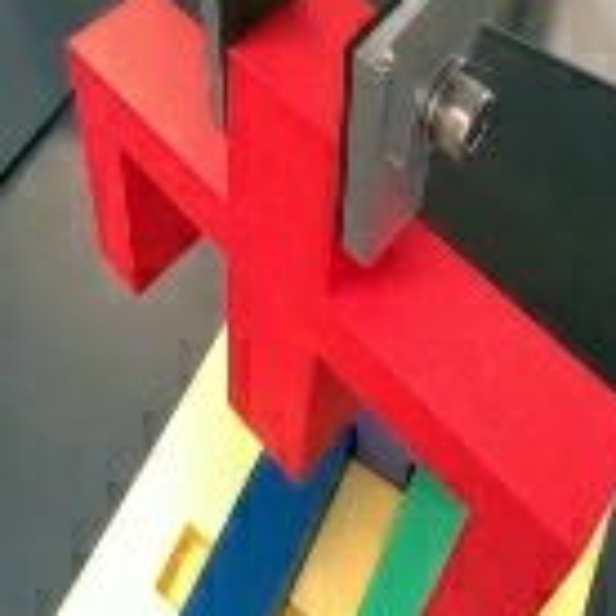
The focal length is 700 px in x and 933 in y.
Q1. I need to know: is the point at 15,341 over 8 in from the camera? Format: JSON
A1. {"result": true}

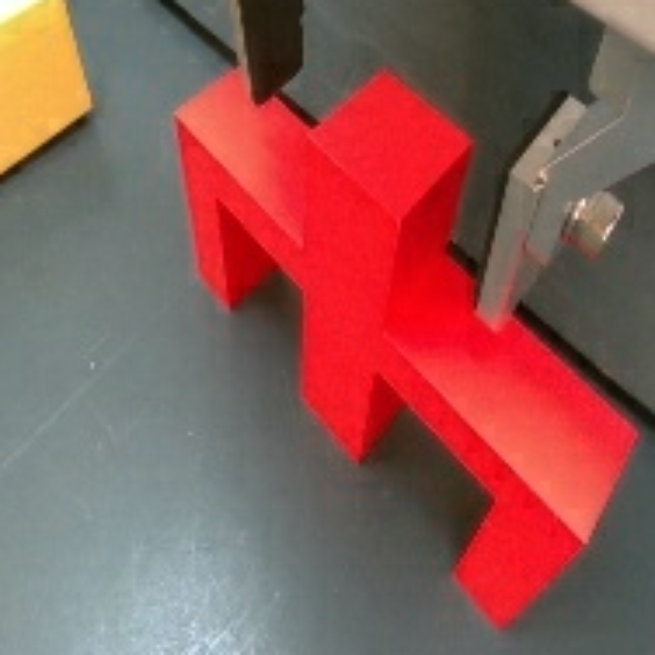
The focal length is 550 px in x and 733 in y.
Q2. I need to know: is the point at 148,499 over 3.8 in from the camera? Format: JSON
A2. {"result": true}

